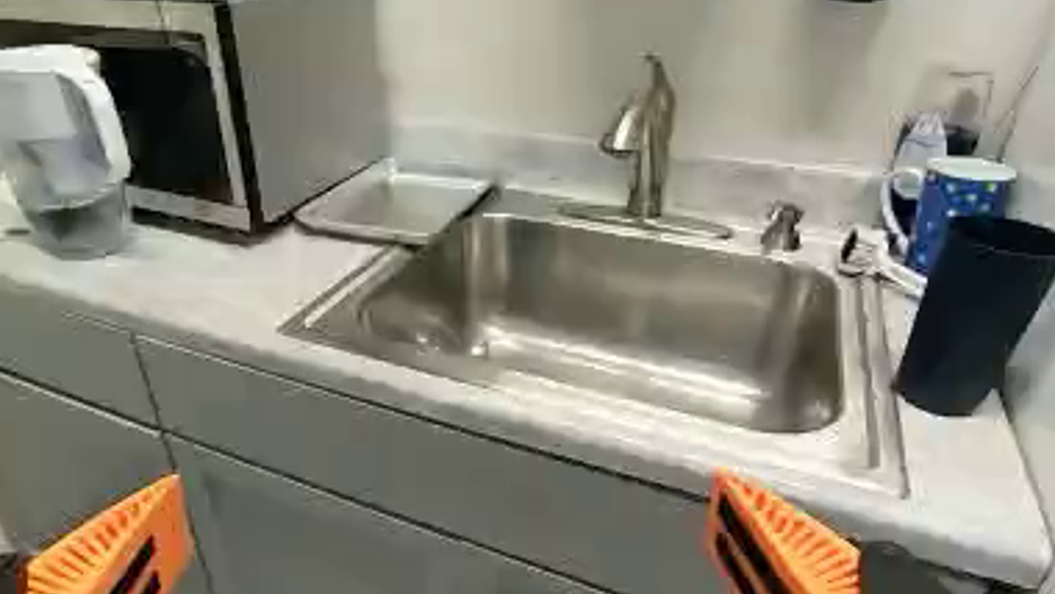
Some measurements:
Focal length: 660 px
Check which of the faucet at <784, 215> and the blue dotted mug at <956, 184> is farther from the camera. My answer is the faucet.
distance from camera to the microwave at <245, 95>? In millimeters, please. 805 mm or so.
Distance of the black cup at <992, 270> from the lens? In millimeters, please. 514 mm, roughly.
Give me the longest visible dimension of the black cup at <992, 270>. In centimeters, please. Looks like 17.8 cm.
